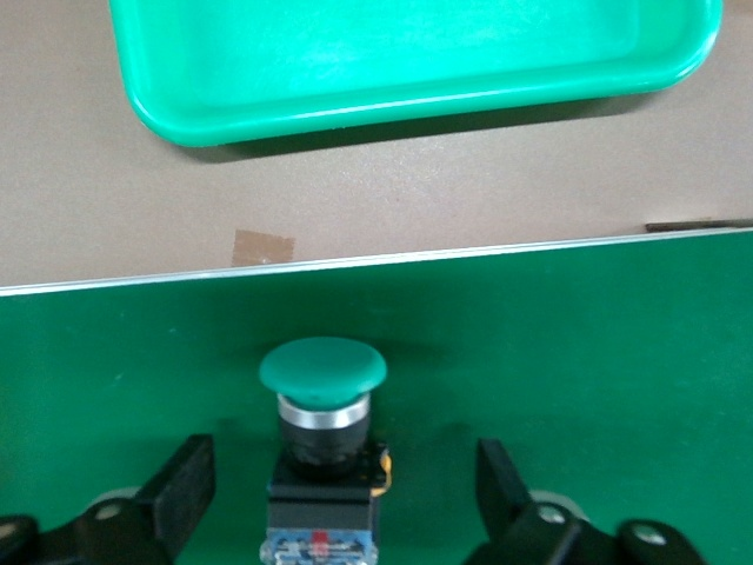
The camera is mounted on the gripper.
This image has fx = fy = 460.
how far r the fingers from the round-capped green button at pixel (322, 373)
0.040 metres
